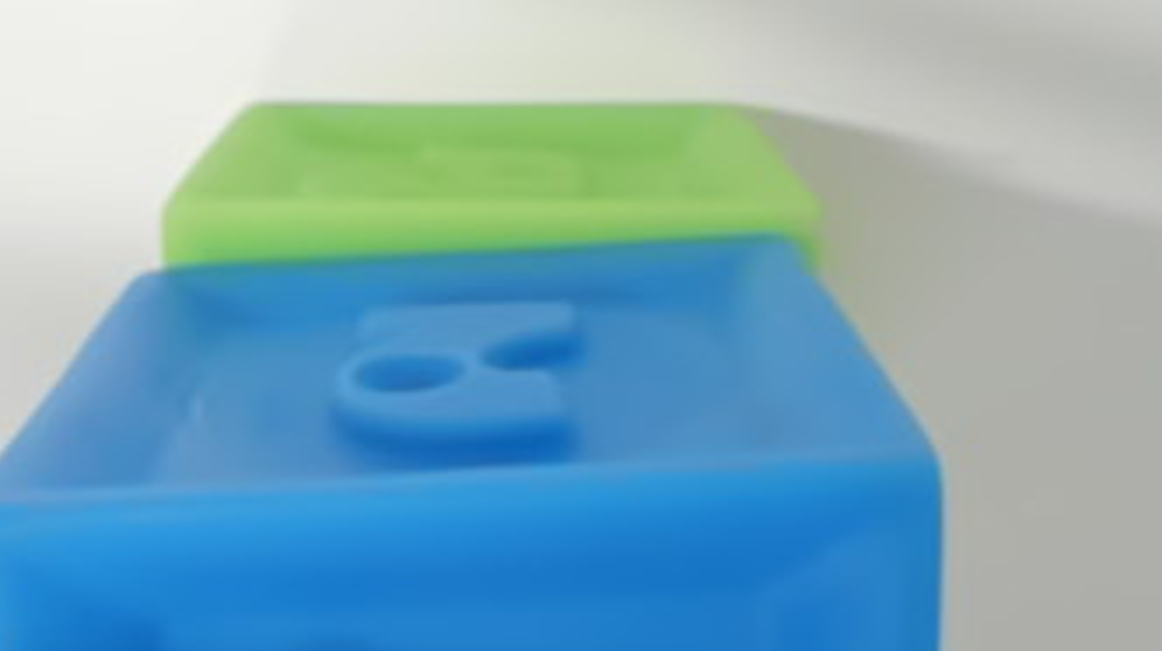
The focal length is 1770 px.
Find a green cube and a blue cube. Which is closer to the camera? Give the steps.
Green cube: at (309, 183), depth ≈ 15.8 cm
Blue cube: at (456, 614), depth ≈ 9.9 cm
Depths: 9.9 < 15.8
Answer: blue cube
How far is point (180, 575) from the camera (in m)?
0.10
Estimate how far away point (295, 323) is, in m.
0.13
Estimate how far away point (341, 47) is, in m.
0.20
